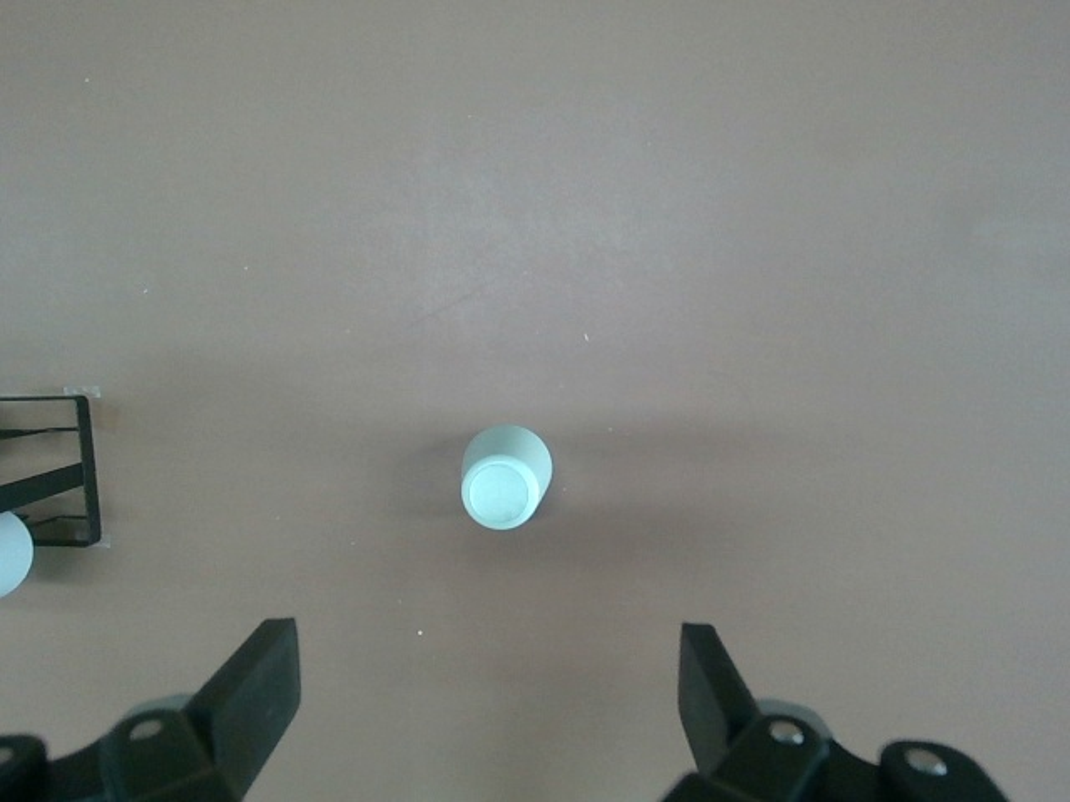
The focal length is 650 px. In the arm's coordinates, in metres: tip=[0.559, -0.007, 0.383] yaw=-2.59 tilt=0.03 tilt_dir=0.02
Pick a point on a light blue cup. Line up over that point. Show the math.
Light blue cup: pixel (507, 466)
Spot straight below the gripper: (533, 428)
Offset right in the image: about -0.018 m
Offset up in the image: about -0.016 m
Image right, in the arm's axes = (cos(yaw), sin(yaw)) = (cos(-2.59), sin(-2.59)) = (-0.852, -0.524)
Image up, in the arm's axes = (-sin(yaw), cos(yaw)) = (0.524, -0.852)
Move = offset right * image right + offset up * image up = -0.018 * (-0.852, -0.524) + (-0.016) * (0.524, -0.852) = (0.007, 0.023) m
Target = tip + move = (0.559, -0.007) + (0.007, 0.023) = (0.566, 0.016) m
Distance to move = sqrt(0.007^2 + 0.023^2) = 0.024 m
Already lined up (within 0.02 m)? 0.024 >= 0.02, so no
